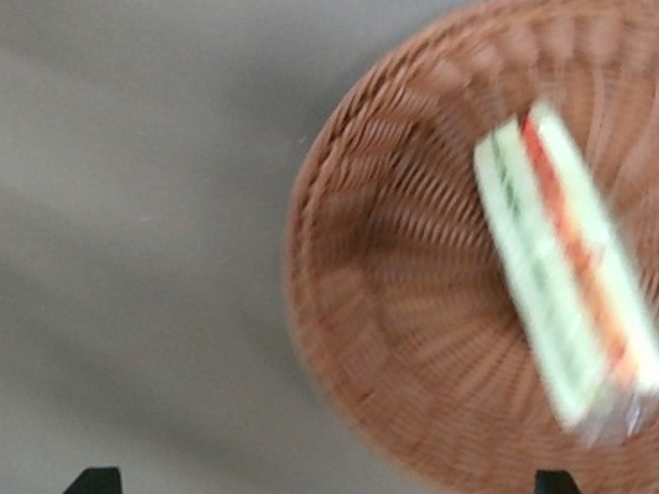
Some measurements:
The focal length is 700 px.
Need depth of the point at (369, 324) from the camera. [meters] 0.411
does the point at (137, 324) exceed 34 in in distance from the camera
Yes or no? no
